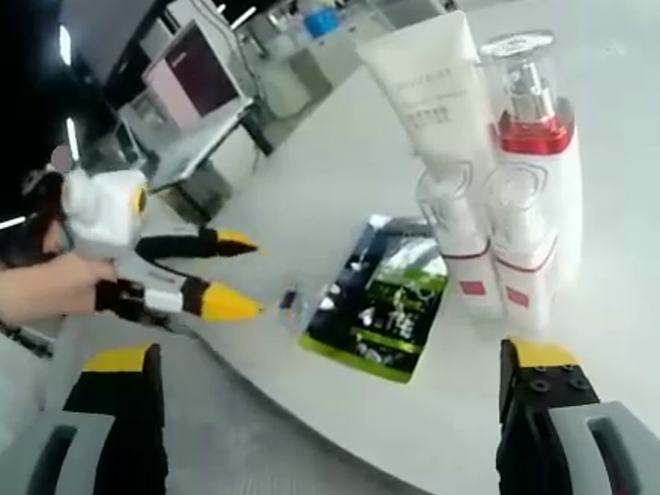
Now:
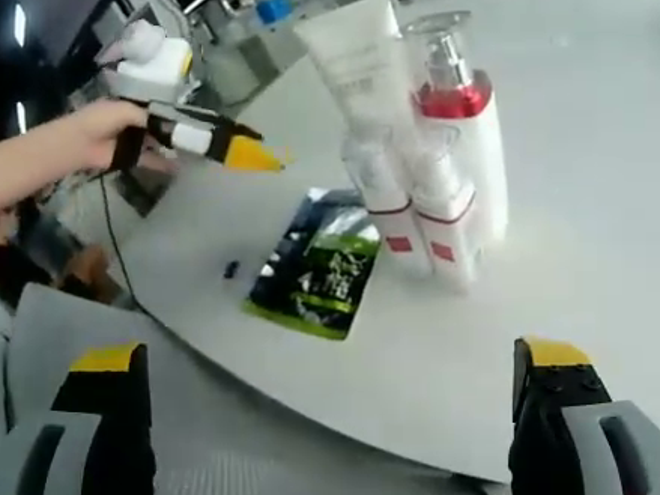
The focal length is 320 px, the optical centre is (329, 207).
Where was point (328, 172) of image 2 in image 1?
[390, 195]
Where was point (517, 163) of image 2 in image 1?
[587, 188]
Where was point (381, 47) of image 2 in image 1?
[456, 72]
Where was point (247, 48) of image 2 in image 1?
[297, 62]
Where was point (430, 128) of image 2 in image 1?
[514, 168]
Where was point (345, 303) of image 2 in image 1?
[409, 342]
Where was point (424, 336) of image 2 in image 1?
[491, 381]
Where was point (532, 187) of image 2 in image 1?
[603, 216]
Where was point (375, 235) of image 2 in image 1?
[442, 269]
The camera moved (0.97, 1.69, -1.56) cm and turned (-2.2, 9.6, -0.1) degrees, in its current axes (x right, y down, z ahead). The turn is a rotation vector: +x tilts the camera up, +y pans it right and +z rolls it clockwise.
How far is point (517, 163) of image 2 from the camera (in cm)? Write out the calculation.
Same point in image 1: (587, 188)
Lens distortion: too large to triangulate
Estimated depth ≈ 26.4 cm
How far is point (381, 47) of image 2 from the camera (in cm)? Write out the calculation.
Same point in image 1: (456, 72)
Lens distortion: too large to triangulate
Estimated depth ≈ 15.3 cm
